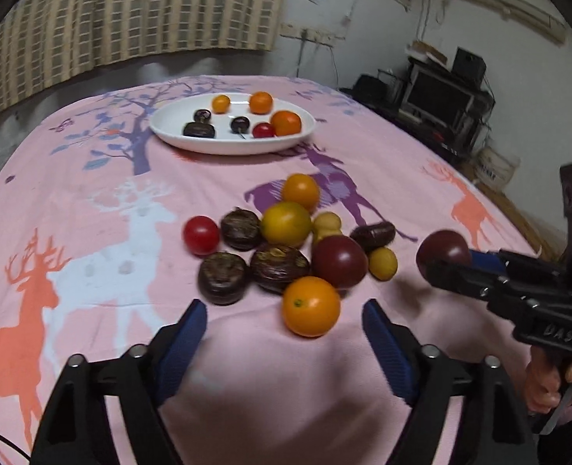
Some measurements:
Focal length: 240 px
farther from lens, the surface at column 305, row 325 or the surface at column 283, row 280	the surface at column 283, row 280
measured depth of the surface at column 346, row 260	147 mm
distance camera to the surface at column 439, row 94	1081 mm
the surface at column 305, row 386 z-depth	121 mm
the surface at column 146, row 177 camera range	235 mm
